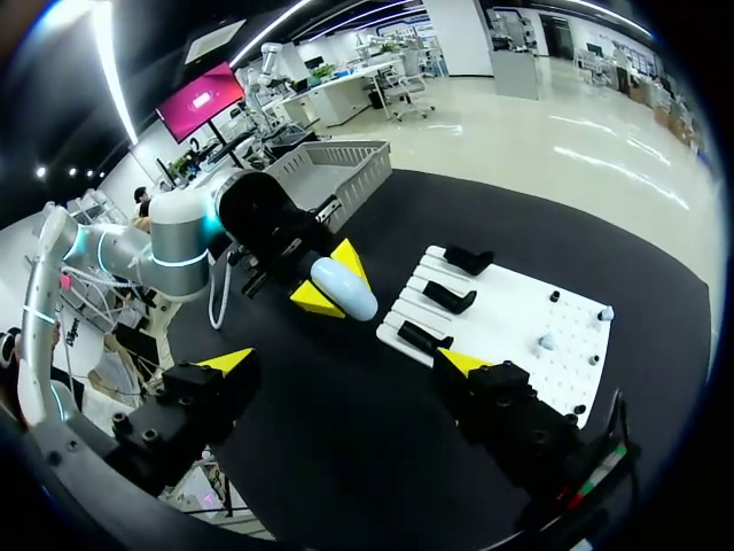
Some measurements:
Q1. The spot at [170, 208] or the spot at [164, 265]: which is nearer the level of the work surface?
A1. The spot at [164, 265] is lower.

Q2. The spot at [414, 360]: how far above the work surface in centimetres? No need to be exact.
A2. Its height is 0 centimeters.

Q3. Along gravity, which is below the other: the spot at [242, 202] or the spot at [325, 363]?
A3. It's the spot at [325, 363].

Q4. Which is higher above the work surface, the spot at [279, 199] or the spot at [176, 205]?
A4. The spot at [176, 205] is higher.

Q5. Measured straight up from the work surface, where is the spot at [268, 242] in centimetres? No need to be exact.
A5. It's 16 centimeters up.

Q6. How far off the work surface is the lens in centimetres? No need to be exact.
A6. The camera is at 28 centimeters.

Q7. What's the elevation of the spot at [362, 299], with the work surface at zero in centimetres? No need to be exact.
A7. It's 15 centimeters up.

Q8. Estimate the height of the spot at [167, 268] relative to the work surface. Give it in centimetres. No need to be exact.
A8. Its height is 17 centimeters.

